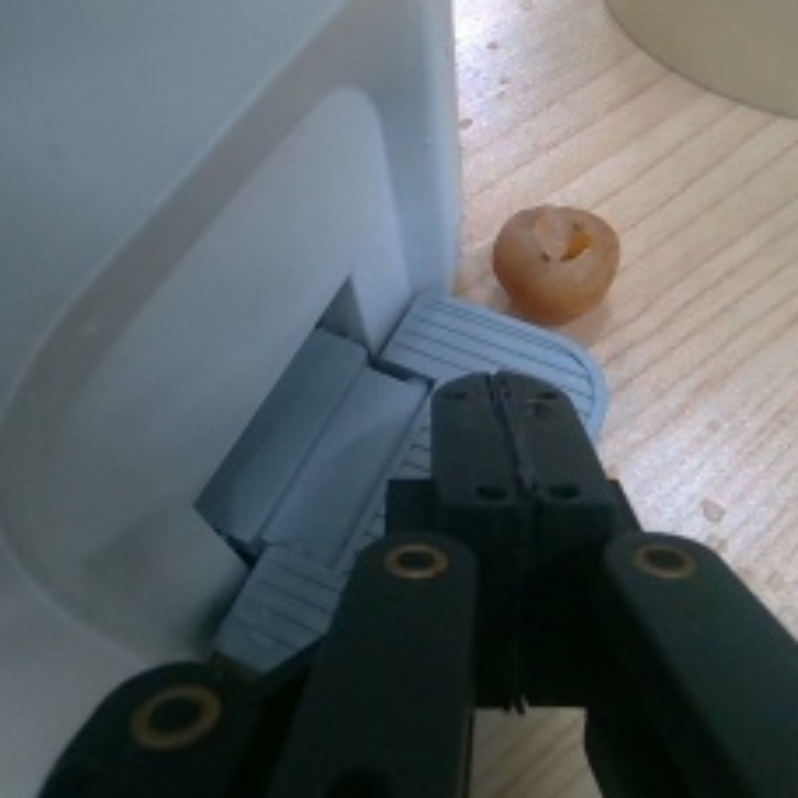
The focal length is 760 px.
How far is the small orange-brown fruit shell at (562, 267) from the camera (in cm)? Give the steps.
Actual size ≈ 2.1 cm
Edge pixels: (495, 267), (617, 267)
Size in the image = 617 - 495 = 122 px
Depth = focal length * actual size / size in the image = 760 * 2.1 / 122 = 13.1 cm
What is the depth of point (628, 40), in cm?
18.5
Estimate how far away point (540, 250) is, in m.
0.13
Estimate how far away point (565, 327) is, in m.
0.14
